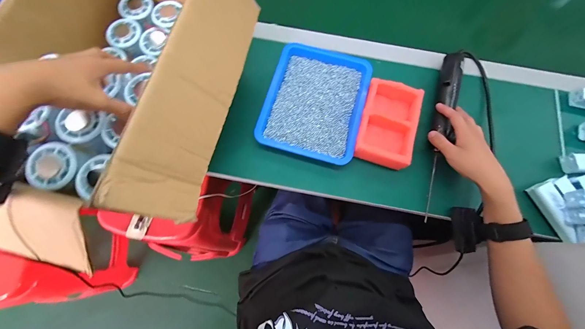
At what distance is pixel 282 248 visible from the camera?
472 mm

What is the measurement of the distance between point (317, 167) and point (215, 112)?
202 millimetres

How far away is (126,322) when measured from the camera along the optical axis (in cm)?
114.4

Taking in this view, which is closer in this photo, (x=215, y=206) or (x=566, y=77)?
(x=566, y=77)

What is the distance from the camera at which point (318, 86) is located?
48.6 cm

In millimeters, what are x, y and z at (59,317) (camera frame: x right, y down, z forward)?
(-969, 636, 1042)

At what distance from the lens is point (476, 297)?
54.4cm

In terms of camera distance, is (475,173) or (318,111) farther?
(318,111)

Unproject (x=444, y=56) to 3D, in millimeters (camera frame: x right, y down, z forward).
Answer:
(312, -223, 515)

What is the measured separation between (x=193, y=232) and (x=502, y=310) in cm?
64.7

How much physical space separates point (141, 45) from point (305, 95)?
0.970ft

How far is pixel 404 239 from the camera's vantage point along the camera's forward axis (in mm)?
521

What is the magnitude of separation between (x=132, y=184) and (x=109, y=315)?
1254 millimetres

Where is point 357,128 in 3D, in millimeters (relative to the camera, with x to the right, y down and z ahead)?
(115, -63, 440)

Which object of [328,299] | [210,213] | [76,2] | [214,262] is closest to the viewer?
[328,299]

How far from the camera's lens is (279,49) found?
0.52 meters

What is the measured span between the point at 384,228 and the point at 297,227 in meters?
0.18

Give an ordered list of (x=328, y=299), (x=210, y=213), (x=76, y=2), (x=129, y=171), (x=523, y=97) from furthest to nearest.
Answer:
(x=210, y=213), (x=523, y=97), (x=76, y=2), (x=328, y=299), (x=129, y=171)

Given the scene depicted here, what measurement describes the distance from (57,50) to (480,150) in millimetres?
663

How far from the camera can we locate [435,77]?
495 mm

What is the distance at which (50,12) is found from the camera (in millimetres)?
370

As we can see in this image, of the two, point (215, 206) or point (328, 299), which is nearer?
point (328, 299)

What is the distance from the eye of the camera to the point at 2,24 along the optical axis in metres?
0.32
